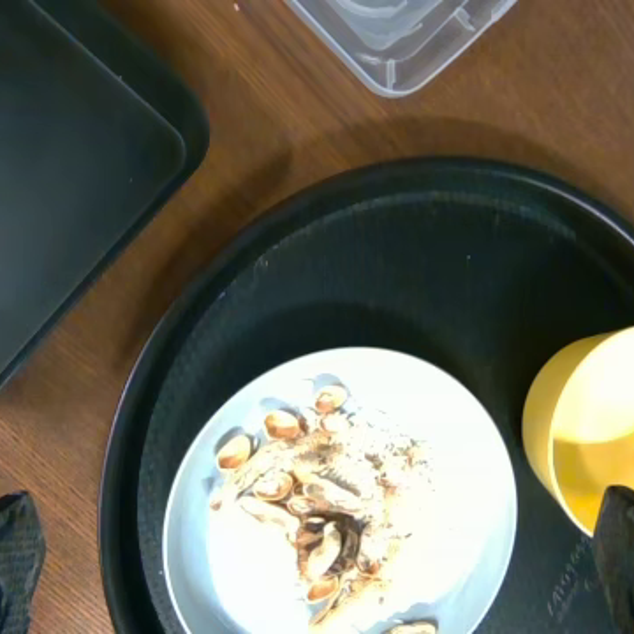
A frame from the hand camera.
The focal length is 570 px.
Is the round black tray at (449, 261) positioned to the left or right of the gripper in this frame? Right for the round black tray at (449, 261).
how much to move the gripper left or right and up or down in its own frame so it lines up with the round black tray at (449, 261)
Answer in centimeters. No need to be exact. It's 7 centimeters to the right and 4 centimeters down in the gripper's frame.
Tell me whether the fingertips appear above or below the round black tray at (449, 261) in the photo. The fingertips appear below the round black tray at (449, 261) in the photo.
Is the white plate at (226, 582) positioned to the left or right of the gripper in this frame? Left for the white plate at (226, 582).
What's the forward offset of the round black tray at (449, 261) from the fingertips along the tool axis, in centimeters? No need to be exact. About 23 centimeters.
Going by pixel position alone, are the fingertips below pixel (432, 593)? No.
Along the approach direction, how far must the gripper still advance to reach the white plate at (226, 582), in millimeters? Estimated 134 millimeters.
